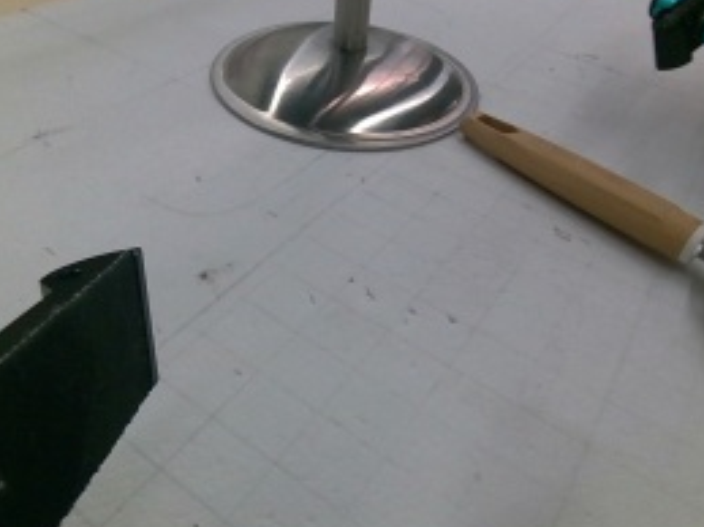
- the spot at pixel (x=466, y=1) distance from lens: 446mm
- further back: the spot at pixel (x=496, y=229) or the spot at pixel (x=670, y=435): the spot at pixel (x=496, y=229)
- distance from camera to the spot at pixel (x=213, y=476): 162mm
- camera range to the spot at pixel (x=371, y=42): 353mm
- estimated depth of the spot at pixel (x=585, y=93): 351mm
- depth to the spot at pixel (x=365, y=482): 164mm
